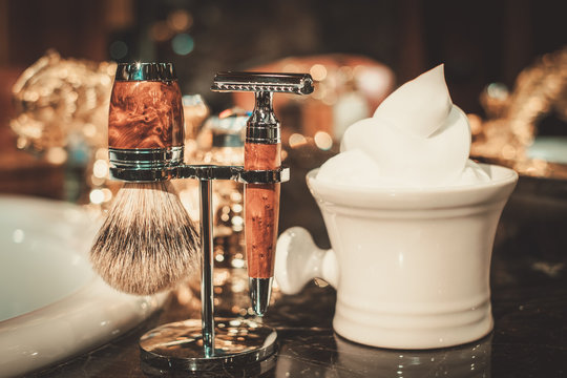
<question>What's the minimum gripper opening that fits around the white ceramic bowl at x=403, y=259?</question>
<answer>9.8 centimeters</answer>
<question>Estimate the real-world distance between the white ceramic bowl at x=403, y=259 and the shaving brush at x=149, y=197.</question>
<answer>11.7 centimeters</answer>
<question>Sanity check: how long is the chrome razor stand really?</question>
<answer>9.3 centimeters</answer>
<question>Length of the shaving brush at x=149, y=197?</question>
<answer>10.1 centimeters</answer>
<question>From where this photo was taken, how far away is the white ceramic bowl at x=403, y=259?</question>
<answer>48.6 centimeters</answer>
